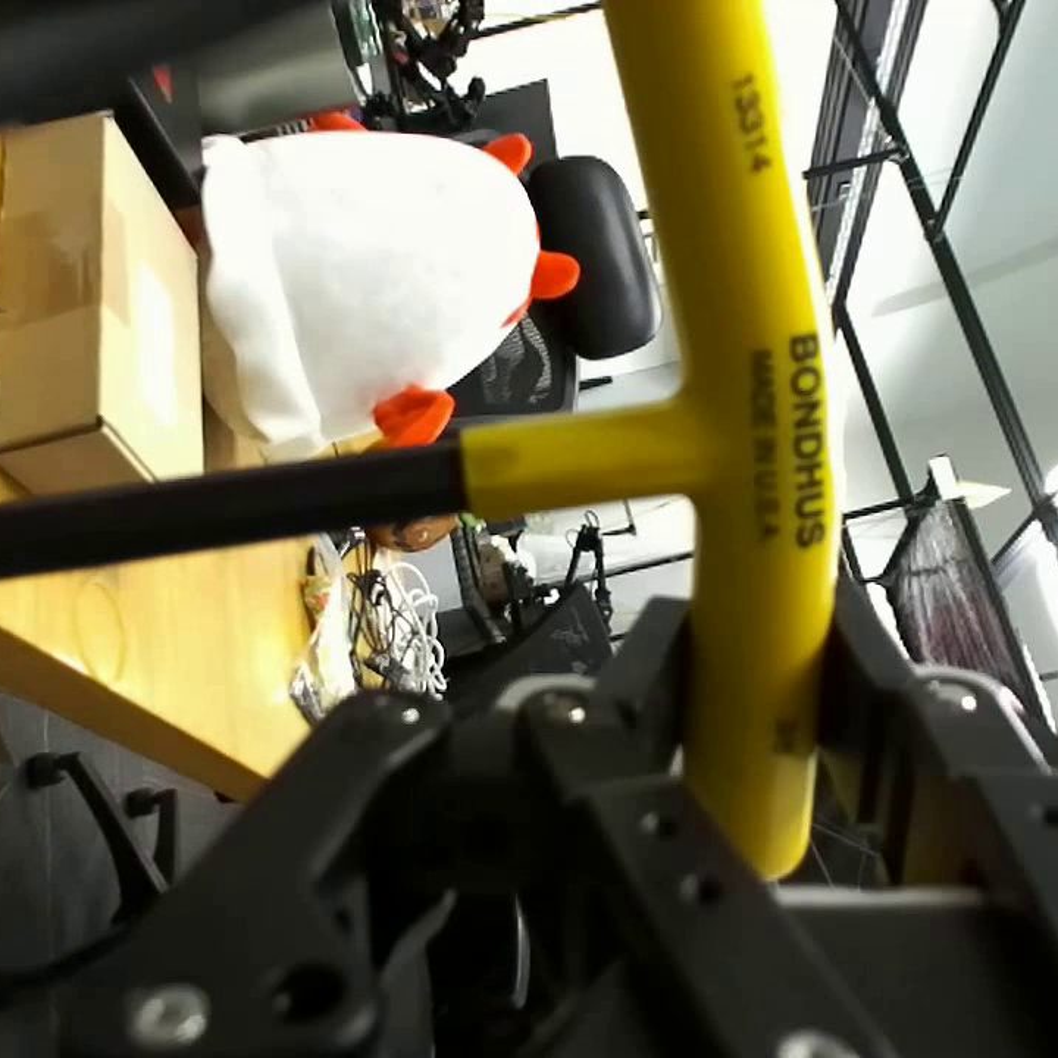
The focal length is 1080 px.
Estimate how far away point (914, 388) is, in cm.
569.9
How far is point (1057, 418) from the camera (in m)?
4.87
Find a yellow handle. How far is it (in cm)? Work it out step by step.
Location: (729, 445)
Endpoints: (462, 447), (829, 433)
Apparent span = sqrt((829 - 462)^2 + (447 - 433)^2) = 367 px
Real span ≈ 4.2 cm
Distance from the camera = focal length * real span / apparent span = 1080 * 4.2 / 367 = 12.4 cm
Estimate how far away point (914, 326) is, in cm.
553.0
